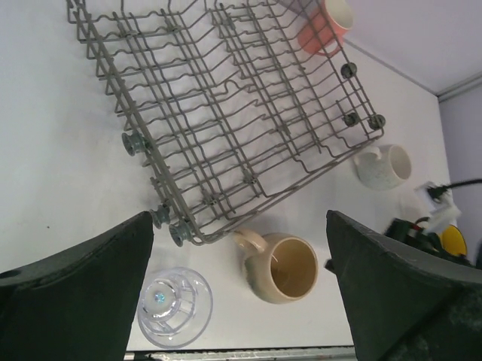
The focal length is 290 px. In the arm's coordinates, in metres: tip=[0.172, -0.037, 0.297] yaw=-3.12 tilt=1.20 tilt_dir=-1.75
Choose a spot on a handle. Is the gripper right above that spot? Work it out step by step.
Handle: pixel (248, 240)
Where the gripper would land: (141, 247)
Gap right in the picture ~ 0.130 m
Gap up in the picture ~ 0.009 m
Picture right, in the arm's axes = (cos(yaw), sin(yaw)) = (cos(-3.12), sin(-3.12)) = (-1.000, -0.022)
Picture up, in the arm's axes = (-sin(yaw), cos(yaw)) = (0.022, -1.000)
Move = gap right * picture right + gap up * picture up = 0.130 * (-1.000, -0.022) + 0.009 * (0.022, -1.000) = (-0.130, -0.012) m
Target = tip + move = (0.172, -0.037) + (-0.130, -0.012) = (0.042, -0.049) m
Length of the move = sqrt((-0.130)**2 + (-0.012)**2) = 0.131 m
Lined up (within 0.02 m)? 0.131 >= 0.02, so no
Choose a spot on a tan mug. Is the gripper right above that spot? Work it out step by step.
Tan mug: pixel (280, 265)
Where the gripper would land: (141, 247)
Gap right in the picture ~ 0.208 m
Gap up in the picture ~ -0.024 m
Picture right, in the arm's axes = (cos(yaw), sin(yaw)) = (cos(-3.12), sin(-3.12)) = (-1.000, -0.022)
Picture up, in the arm's axes = (-sin(yaw), cos(yaw)) = (0.022, -1.000)
Move = gap right * picture right + gap up * picture up = 0.208 * (-1.000, -0.022) + (-0.024) * (0.022, -1.000) = (-0.209, 0.019) m
Target = tip + move = (0.172, -0.037) + (-0.209, 0.019) = (-0.037, -0.018) m
Length of the move = sqrt((-0.209)**2 + 0.019**2) = 0.210 m
Lined up (within 0.02 m)? 0.210 >= 0.02, so no
